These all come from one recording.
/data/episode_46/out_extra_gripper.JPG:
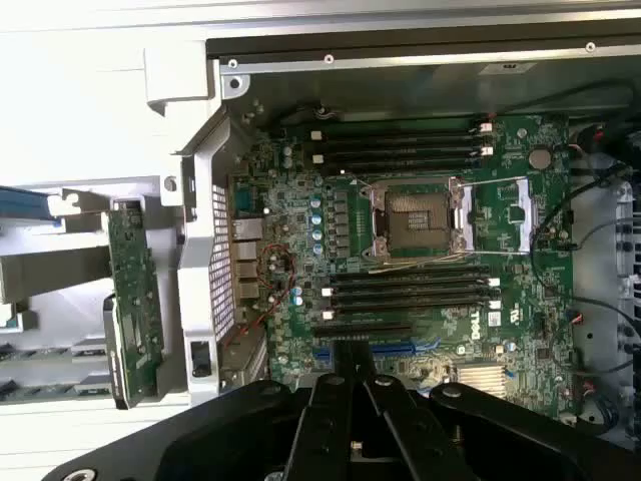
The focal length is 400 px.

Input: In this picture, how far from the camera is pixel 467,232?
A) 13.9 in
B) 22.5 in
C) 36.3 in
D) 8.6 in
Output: A
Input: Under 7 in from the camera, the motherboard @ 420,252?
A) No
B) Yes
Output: A
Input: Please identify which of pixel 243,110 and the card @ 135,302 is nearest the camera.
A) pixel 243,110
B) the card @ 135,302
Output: A
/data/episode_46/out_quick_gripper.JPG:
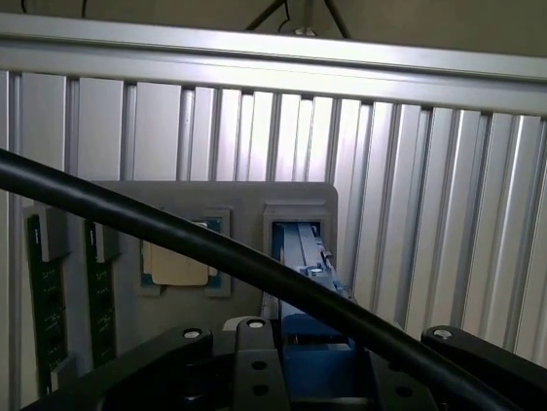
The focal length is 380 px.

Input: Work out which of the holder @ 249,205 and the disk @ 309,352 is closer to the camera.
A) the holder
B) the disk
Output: B
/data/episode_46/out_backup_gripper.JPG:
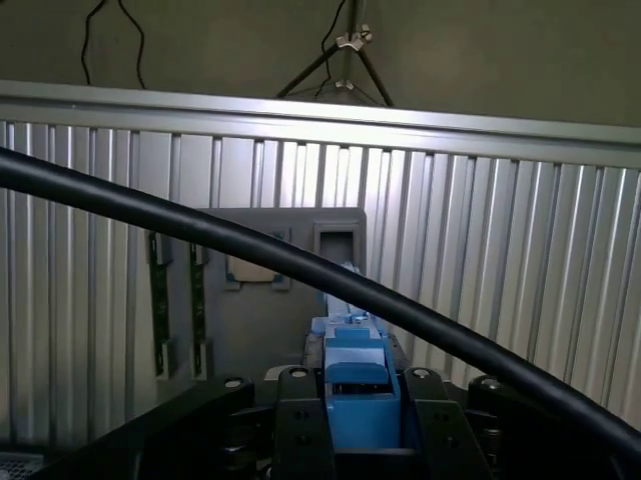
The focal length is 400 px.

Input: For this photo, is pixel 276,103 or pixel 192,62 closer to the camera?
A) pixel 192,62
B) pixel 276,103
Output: B
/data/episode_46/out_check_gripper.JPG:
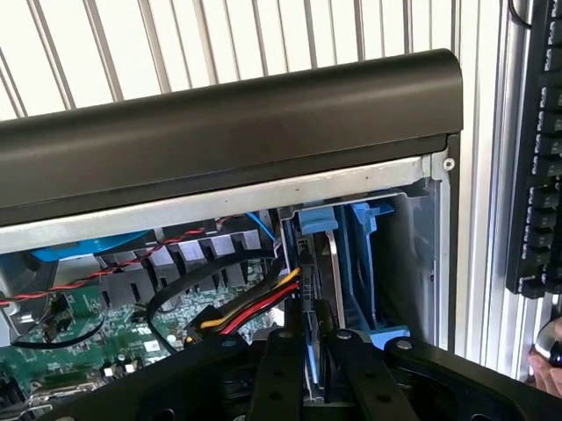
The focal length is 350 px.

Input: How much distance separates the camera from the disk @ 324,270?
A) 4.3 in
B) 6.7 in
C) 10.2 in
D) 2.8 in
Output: B
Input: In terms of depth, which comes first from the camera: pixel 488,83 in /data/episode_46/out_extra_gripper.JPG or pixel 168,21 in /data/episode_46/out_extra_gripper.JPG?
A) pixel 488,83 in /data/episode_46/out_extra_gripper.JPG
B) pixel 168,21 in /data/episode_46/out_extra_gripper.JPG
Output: A
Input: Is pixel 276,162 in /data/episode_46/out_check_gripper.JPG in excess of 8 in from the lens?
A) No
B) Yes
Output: A
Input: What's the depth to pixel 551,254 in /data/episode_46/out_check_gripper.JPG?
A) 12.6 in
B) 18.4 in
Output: A
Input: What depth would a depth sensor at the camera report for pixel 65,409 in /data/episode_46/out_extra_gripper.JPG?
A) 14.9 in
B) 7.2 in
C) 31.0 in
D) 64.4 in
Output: A
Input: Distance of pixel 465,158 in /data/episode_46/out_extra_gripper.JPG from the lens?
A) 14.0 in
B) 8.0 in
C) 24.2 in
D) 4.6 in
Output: A
